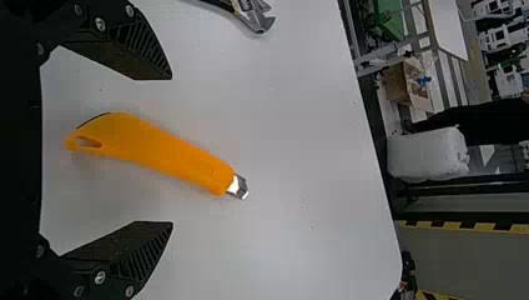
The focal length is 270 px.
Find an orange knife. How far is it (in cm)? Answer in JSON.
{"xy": [155, 150], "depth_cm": 19.8}
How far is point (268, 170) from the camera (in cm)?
29.9
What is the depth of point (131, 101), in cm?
20.9
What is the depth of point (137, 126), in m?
0.191
